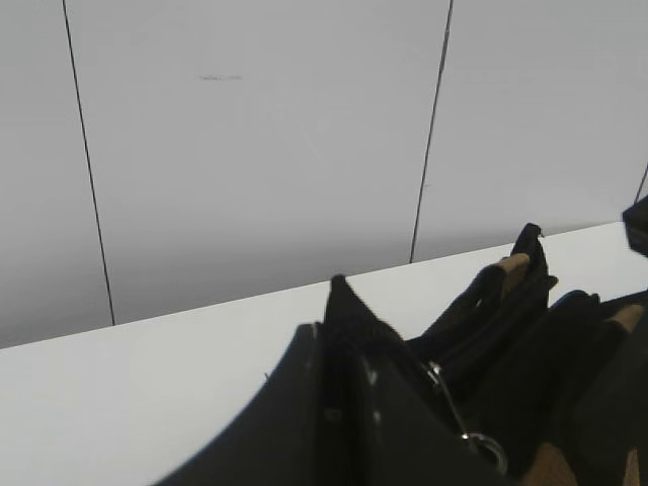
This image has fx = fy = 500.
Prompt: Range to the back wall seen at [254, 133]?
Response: roughly 55 centimetres

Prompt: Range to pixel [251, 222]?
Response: roughly 60 centimetres

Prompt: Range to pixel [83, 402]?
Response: roughly 43 centimetres

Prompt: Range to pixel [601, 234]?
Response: roughly 77 centimetres

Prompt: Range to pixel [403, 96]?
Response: roughly 60 centimetres

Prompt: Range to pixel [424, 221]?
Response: roughly 69 centimetres

